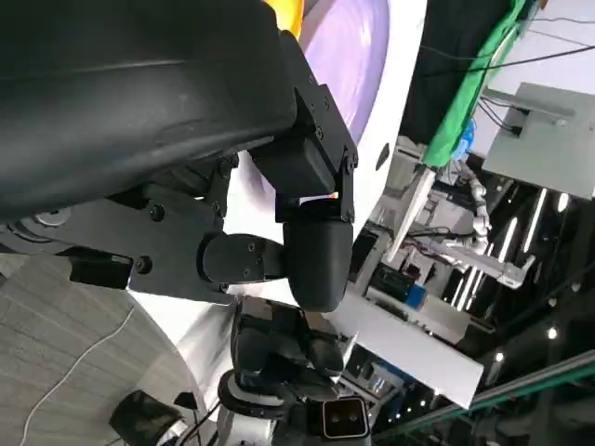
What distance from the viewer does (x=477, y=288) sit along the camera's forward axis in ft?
12.819

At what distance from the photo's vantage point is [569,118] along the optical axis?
146.1cm

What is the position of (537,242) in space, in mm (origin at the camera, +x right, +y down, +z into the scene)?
(2329, 175, 3591)

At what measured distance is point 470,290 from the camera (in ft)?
12.830

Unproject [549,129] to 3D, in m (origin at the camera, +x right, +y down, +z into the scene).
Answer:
(0.998, -0.385, 1.461)

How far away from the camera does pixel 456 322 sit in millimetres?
3382

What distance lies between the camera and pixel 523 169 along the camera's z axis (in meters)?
1.424

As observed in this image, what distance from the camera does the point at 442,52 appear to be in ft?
2.665

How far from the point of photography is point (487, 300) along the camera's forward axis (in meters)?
3.878

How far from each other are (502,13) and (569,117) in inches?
39.41

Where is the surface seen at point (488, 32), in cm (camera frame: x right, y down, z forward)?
(38.7, -40.3, 75.3)

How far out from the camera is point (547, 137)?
1.451 metres

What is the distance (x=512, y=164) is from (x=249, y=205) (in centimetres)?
146.5

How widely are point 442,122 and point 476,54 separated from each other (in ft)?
0.562

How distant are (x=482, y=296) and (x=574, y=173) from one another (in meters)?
2.849

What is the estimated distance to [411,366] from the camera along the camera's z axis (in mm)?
2385
